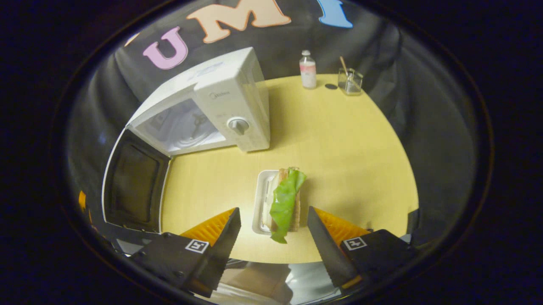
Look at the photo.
1. Please tell me the depth of point [343, 246] as seen from the camera. Use centimeters. Leave out the unit.
6.4
2. Point [306, 142] or point [211, 89]: which one is nearer the camera?
point [211, 89]
3. between point [212, 170] and point [250, 211] which is further from camera
point [212, 170]
4. is the camera less than 20 centimetres away from point [218, 207]
Write 1 for yes and 0 for no.
0
5. From this vantage point, how far off is point [306, 64] in centimeters? Leave out the unit.
36.0
6. Please determine how far apart point [306, 64] and point [211, 89] are. Use centimeters. Leave out the unit.
37.4
